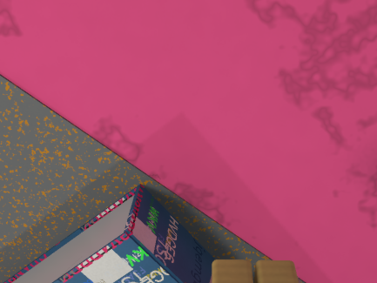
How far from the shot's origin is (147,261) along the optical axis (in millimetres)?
180

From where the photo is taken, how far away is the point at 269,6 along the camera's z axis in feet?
0.56

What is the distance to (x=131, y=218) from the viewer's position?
0.18 metres

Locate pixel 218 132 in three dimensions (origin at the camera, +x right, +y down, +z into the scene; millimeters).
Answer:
(11, -3, 193)

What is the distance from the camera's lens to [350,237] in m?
0.21

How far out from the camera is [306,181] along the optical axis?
7.88 inches

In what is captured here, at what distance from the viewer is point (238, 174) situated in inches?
7.89

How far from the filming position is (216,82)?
7.25 inches

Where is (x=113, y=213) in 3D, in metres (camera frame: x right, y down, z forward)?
(-0.030, 0.029, 0.205)

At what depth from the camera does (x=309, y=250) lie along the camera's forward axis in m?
0.21

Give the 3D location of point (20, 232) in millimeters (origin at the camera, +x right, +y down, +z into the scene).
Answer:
(-70, 38, 217)

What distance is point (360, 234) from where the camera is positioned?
0.688 ft
